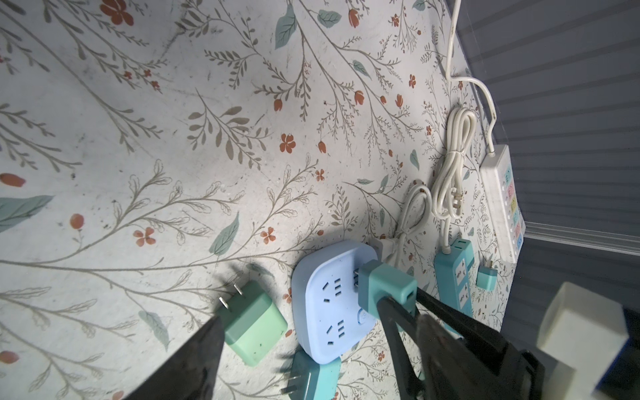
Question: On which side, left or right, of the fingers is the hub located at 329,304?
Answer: right

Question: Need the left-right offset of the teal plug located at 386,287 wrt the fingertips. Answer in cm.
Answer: right: 5.6 centimetres

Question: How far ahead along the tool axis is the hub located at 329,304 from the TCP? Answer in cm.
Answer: about 8.5 centimetres

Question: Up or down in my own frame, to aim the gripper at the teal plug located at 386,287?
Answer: down

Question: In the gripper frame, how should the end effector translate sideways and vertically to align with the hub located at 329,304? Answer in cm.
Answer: right: 1.0 centimetres, down: 8.8 centimetres

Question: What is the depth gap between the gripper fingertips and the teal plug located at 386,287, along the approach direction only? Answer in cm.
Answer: about 7.5 centimetres

